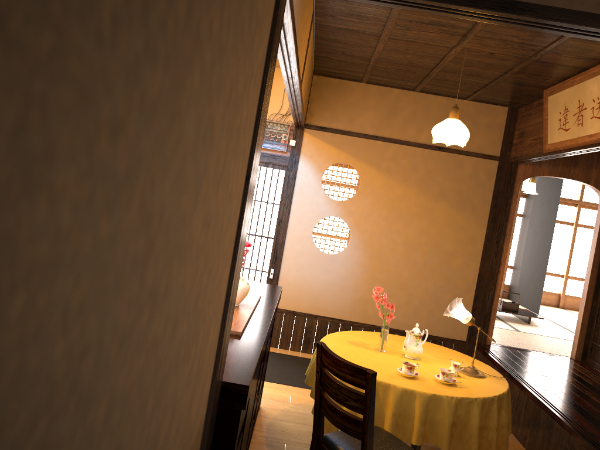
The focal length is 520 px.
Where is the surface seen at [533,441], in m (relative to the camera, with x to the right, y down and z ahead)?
(1.83, 1.82, 4.08)

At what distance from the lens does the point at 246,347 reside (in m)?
2.40

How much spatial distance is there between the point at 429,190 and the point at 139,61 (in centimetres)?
531

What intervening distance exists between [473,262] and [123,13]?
5.59m

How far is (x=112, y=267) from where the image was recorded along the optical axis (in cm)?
65

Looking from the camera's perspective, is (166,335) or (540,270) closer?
(166,335)

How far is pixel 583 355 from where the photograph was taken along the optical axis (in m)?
5.67

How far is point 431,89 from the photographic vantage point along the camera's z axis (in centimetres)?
550

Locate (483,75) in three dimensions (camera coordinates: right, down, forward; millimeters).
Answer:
(1650, -1205, 4666)

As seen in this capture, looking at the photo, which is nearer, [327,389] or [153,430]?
[153,430]

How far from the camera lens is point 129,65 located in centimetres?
59

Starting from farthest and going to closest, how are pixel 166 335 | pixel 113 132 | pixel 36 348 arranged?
1. pixel 166 335
2. pixel 113 132
3. pixel 36 348

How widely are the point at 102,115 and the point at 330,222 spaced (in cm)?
1599

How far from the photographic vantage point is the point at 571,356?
5.75 m

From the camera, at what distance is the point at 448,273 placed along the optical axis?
5688 mm

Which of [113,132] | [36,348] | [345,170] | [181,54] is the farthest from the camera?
[345,170]

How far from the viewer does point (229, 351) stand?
90.9 inches

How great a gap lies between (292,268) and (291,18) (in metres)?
3.82

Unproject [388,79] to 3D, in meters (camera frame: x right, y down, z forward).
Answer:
(0.92, -1.35, 5.39)

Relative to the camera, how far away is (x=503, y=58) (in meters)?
4.10

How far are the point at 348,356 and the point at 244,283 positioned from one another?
952 millimetres

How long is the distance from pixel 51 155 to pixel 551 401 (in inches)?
178

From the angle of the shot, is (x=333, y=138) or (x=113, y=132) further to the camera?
(x=333, y=138)
